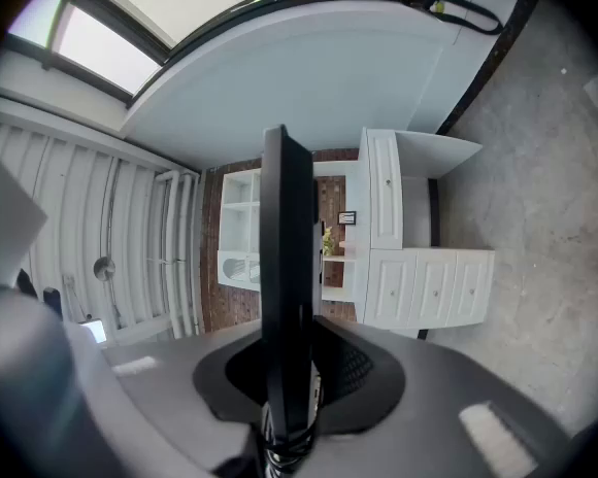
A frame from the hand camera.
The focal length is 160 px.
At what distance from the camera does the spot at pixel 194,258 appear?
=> About 67.3 inches.
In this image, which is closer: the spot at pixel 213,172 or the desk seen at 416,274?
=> The nearer one is the desk seen at 416,274.
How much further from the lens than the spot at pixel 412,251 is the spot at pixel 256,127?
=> The gap is 18.8 inches.
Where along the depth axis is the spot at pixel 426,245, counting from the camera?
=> 42.4 inches, roughly.
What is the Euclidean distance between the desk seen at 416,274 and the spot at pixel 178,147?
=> It's about 84.8 inches.
